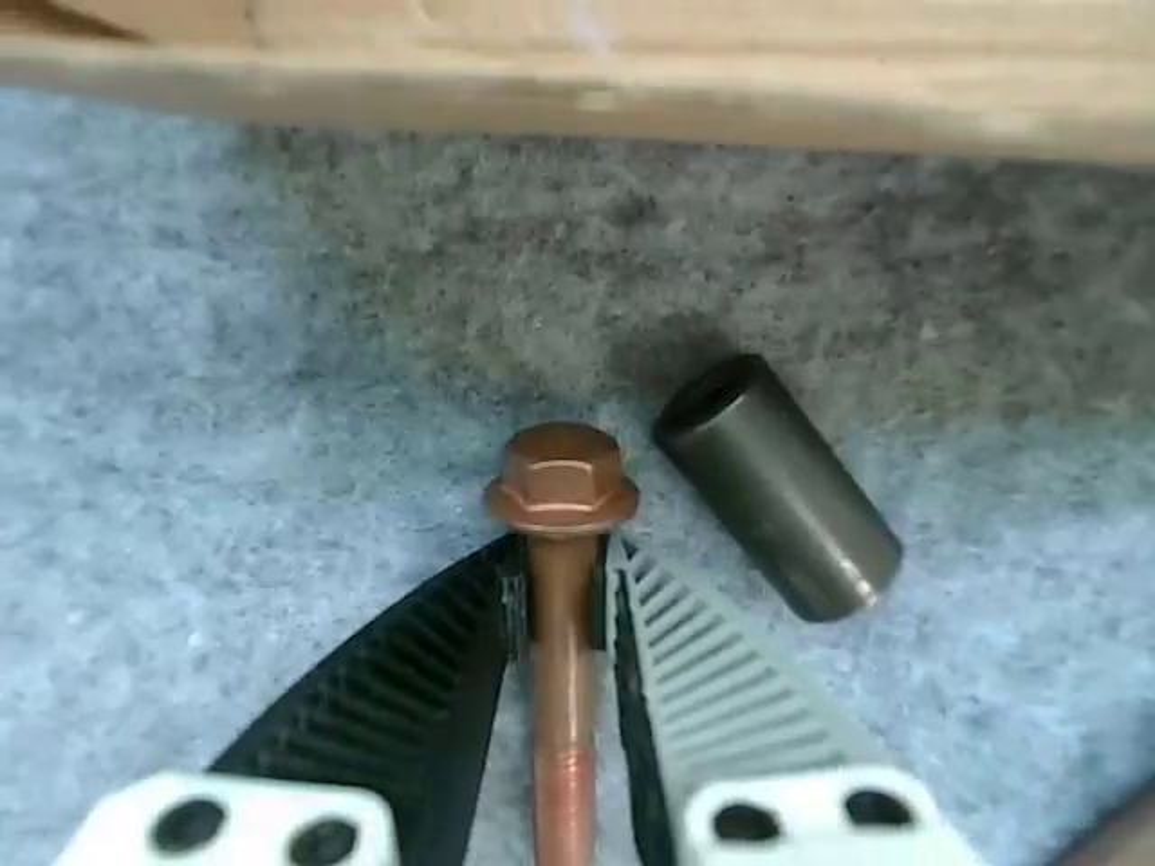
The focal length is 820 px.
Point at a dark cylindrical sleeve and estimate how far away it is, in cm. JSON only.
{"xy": [780, 488], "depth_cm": 10.0}
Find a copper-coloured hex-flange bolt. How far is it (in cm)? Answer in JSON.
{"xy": [560, 491], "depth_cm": 10.0}
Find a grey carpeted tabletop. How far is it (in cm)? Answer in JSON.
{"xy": [217, 451], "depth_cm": 10.9}
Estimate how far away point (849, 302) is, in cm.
10.1
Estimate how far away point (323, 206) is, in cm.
9.6
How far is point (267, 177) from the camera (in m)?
0.10
